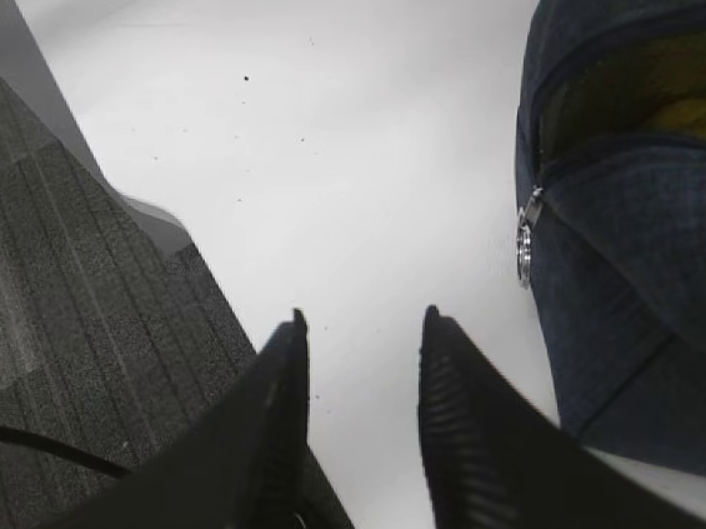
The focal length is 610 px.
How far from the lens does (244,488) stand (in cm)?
6.8

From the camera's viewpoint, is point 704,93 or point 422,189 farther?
point 422,189

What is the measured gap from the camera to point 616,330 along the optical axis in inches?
7.84

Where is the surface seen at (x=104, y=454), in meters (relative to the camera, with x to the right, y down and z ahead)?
(-0.424, 0.323, 1.086)

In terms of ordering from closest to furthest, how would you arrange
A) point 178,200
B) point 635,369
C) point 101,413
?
point 635,369
point 178,200
point 101,413

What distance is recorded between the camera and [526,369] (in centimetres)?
27.1

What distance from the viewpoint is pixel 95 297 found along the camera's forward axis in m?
1.248

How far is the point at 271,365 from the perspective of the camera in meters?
0.097

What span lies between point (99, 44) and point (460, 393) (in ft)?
1.375

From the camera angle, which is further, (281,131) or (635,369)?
(281,131)

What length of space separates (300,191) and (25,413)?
3.432 feet

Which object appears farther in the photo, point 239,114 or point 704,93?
point 239,114

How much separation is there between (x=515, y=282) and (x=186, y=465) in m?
0.238

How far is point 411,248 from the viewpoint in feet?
1.009

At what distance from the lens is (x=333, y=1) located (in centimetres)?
40.4

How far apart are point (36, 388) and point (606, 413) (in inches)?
46.62

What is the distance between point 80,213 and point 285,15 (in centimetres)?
111.3

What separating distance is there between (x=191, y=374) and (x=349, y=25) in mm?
862

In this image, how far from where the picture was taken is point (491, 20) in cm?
37.3

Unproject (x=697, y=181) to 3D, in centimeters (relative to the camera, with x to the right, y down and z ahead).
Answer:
(7.4, -1.8, 13.1)

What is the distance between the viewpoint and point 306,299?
304mm

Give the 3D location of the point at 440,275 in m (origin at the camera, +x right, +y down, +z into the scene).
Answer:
(0.043, 0.005, 0.298)

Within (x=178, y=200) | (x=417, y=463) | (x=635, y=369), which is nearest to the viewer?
(x=635, y=369)
